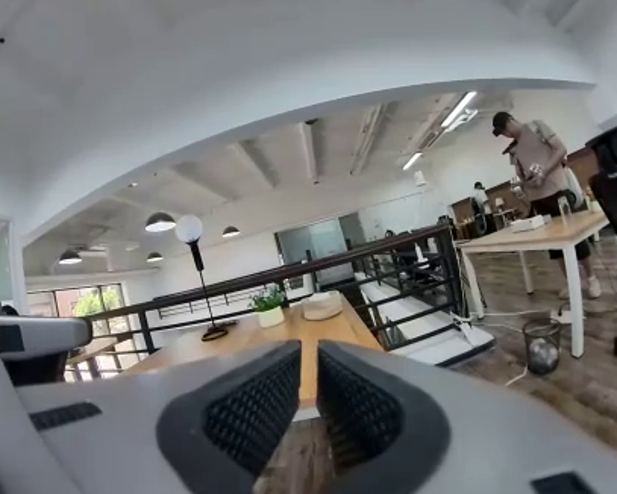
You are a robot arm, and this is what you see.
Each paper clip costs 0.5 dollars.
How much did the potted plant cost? Can't tell from the photo.
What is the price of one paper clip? One paper clip costs 0.5 dollars.
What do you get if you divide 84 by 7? It's 12.
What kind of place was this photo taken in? It looks like a bright, open office or workspace with white walls and a wooden floor.
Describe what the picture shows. A gripper with two dark textured fingers points towards a wooden table with a potted plant and a lamp-like stand, while a person in a cap stands at another table on the right.
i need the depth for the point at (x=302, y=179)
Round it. The camera depth at the point at (x=302, y=179) is 23 ft.
